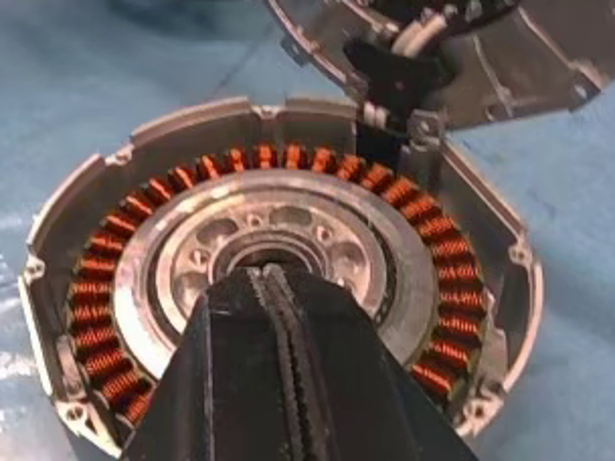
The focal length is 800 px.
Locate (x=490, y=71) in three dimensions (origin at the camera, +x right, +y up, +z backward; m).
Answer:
(0.034, 0.030, -0.159)

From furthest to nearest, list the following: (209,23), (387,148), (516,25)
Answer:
(209,23) → (387,148) → (516,25)

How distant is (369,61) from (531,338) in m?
0.067

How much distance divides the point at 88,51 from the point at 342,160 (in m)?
0.118

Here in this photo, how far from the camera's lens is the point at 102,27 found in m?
0.267

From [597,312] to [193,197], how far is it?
3.62 inches

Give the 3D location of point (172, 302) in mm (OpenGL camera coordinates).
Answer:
(-26, -14, -154)

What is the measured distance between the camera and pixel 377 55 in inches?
6.73

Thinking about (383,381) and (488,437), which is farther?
(488,437)

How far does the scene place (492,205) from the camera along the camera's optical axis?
6.45 inches

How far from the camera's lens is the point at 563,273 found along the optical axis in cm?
19.5

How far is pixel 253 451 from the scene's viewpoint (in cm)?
6.7

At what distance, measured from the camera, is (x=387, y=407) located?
0.074 meters

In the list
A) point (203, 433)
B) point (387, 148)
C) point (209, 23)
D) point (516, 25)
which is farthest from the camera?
point (209, 23)

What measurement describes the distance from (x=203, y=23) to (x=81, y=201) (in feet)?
0.385

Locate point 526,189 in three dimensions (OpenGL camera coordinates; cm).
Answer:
(5.4, 1.1, -21.4)

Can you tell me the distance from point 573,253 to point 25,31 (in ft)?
0.617

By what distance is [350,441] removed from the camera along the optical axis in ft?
0.226

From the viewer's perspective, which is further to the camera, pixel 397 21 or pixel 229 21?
pixel 229 21

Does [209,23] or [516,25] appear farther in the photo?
[209,23]

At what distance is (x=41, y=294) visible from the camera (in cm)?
15.5

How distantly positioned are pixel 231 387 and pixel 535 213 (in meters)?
0.149

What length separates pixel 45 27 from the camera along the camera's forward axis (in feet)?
0.881
